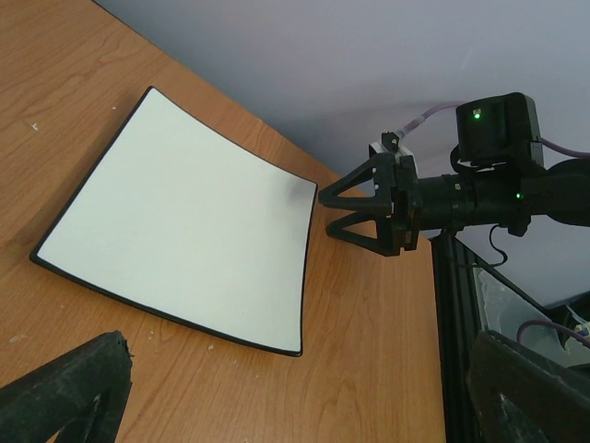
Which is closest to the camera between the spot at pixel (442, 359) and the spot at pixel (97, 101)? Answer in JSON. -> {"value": "spot at pixel (97, 101)"}
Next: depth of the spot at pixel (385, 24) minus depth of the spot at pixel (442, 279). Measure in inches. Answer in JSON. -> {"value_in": -4.6}
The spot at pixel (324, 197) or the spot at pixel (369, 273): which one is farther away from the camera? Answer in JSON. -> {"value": "spot at pixel (369, 273)"}
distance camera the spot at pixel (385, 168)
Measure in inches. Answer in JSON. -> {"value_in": 14.1}
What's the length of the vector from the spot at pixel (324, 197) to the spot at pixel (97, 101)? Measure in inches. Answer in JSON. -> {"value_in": 9.6}
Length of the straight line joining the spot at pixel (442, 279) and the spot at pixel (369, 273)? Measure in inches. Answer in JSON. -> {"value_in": 6.6}
